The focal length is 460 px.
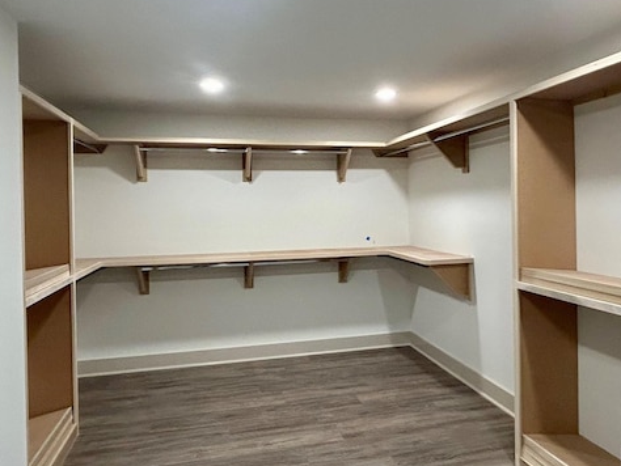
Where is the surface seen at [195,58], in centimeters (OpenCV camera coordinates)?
(-63, -97, 257)

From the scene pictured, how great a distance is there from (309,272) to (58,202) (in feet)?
7.49

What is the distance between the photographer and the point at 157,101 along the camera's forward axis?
143 inches

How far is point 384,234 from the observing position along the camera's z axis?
460 centimetres

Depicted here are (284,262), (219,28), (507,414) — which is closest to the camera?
(219,28)

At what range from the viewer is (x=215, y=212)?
14.0ft

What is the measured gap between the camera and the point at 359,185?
452 cm

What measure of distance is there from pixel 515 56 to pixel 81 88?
2.83 m

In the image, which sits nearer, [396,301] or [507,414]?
[507,414]

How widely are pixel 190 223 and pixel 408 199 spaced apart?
2.10 m

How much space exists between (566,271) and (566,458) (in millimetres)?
907

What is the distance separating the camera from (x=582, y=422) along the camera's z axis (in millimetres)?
2468

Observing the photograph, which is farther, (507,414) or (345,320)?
(345,320)

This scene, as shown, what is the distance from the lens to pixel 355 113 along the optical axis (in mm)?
4134

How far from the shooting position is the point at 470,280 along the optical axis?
139 inches

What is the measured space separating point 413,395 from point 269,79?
97.9 inches

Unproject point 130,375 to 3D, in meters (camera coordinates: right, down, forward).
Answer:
(-1.52, 1.20, 4.12)

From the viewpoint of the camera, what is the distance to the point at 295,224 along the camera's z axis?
14.5 feet

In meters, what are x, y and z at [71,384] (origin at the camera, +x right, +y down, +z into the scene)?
(-1.46, 0.92, 2.99)

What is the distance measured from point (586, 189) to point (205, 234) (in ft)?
10.1

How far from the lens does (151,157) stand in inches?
161

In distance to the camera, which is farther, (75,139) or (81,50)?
(75,139)

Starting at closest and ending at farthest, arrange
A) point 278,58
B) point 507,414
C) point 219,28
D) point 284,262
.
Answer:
point 219,28 < point 278,58 < point 507,414 < point 284,262
